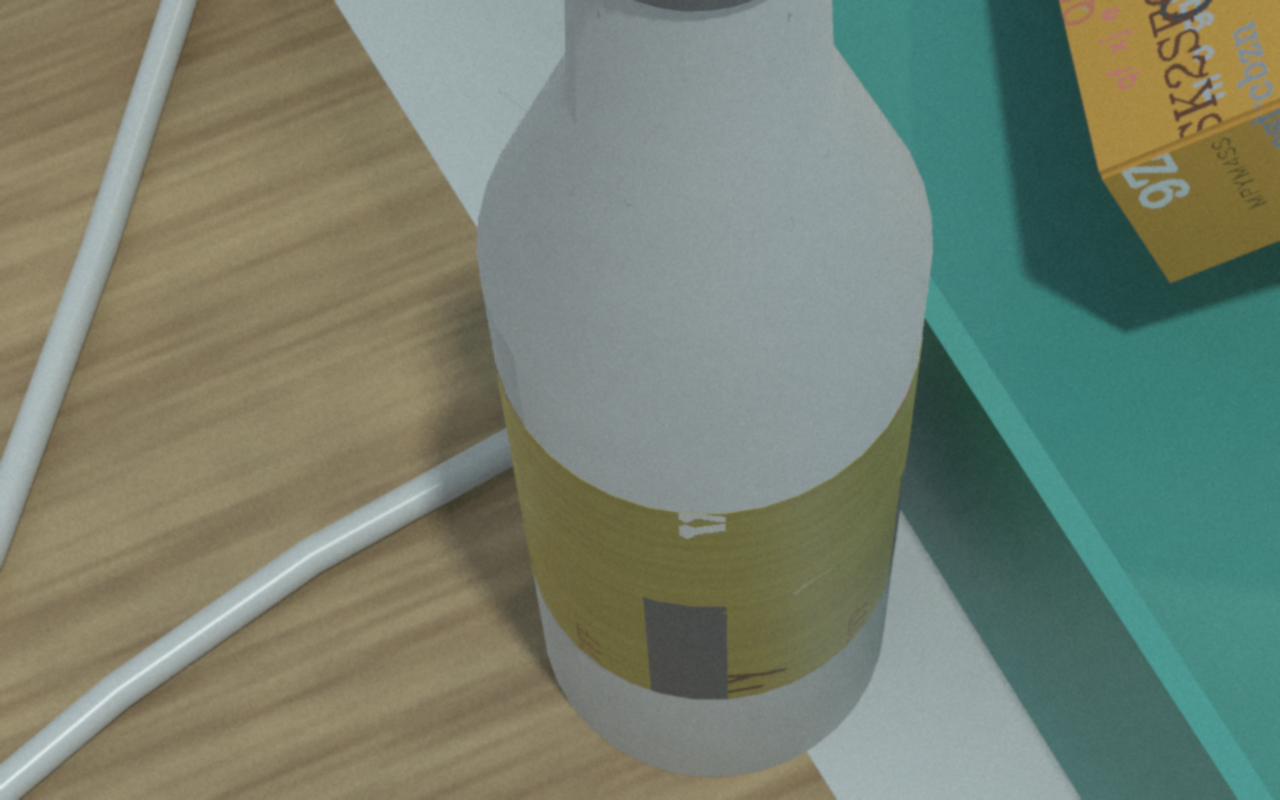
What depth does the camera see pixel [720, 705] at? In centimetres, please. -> Pixel [720, 705] sits about 45 centimetres away.
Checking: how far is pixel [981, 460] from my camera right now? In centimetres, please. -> Its depth is about 44 centimetres.
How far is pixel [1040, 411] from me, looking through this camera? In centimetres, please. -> 51 centimetres from the camera.
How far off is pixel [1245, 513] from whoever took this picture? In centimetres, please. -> 50 centimetres or so.
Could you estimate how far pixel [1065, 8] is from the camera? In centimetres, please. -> I'd estimate 48 centimetres.
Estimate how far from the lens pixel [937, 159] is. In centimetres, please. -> It's about 53 centimetres away.
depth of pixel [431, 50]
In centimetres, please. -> That's 55 centimetres.
